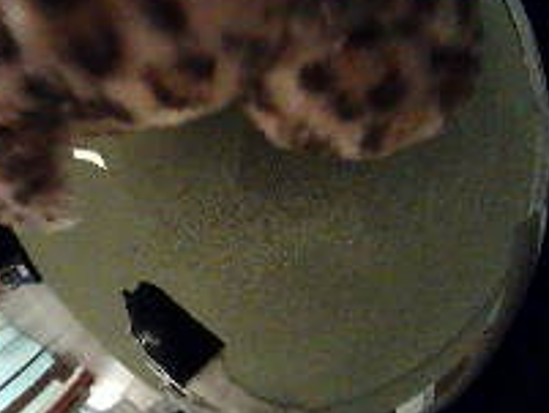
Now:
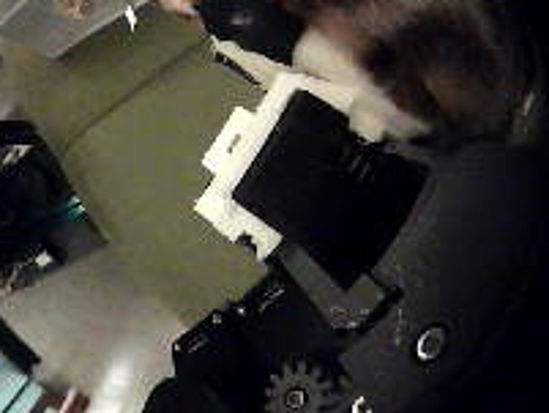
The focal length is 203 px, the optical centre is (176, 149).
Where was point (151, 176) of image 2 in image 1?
[86, 250]
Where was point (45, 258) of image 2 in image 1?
[24, 269]
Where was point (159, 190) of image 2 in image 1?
[103, 277]
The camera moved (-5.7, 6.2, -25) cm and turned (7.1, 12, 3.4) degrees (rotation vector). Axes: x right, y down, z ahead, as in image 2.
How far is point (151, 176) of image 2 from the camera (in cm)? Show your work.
Same point in image 1: (86, 250)
Lens distortion: too large to triangulate
Depth ≈ 37.7 cm
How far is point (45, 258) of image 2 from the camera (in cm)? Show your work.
Same point in image 1: (24, 269)
Lens distortion: too large to triangulate
Depth ≈ 54.5 cm
